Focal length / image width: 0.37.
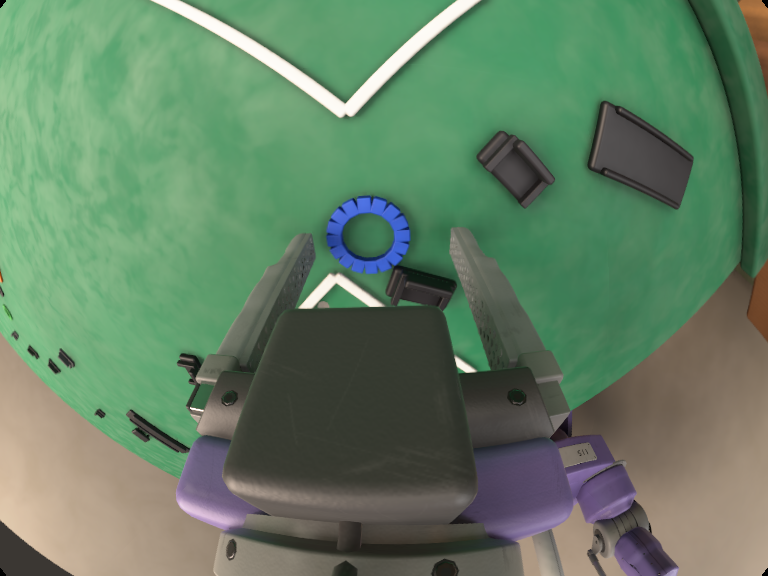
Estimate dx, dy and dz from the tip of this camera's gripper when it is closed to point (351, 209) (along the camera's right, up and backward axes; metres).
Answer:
(-0.018, 0.019, 0.004)

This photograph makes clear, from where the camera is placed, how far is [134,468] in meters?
1.104

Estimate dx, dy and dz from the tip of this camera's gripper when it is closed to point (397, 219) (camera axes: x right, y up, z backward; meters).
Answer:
(0.009, 0.013, 0.001)

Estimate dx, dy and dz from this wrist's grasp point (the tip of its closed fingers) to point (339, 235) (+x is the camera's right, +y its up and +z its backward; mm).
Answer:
(-26, 5, -5)

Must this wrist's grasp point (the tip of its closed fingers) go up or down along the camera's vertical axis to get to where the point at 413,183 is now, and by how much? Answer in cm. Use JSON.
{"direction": "up", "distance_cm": 3.4}

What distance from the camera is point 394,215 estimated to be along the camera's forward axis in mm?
164

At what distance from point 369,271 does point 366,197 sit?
5.0 centimetres

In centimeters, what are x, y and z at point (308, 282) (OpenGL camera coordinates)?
(-5.4, 0.4, -19.9)

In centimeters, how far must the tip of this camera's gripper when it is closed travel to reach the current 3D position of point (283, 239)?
6.6

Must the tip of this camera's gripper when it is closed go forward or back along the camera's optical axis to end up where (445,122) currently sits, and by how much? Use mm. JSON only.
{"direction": "back", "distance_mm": 29}

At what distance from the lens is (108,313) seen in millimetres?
227

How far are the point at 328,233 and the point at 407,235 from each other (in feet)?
0.161

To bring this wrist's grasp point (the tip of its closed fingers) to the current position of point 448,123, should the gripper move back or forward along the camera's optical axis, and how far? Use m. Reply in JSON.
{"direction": "back", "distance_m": 0.029}

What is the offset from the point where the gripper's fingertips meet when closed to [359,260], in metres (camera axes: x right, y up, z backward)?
(-0.014, -0.010, -0.015)

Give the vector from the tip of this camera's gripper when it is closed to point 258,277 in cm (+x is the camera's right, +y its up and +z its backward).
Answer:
(-9.1, -1.9, -3.0)

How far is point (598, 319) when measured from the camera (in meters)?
0.219

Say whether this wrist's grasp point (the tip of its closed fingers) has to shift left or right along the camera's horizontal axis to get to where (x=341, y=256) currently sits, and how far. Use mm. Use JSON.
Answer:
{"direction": "left", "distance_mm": 26}

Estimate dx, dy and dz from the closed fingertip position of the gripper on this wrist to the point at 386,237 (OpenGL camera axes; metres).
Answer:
(0.003, 0.005, -0.012)

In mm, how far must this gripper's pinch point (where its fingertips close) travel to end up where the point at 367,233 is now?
16

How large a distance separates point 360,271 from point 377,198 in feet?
0.165
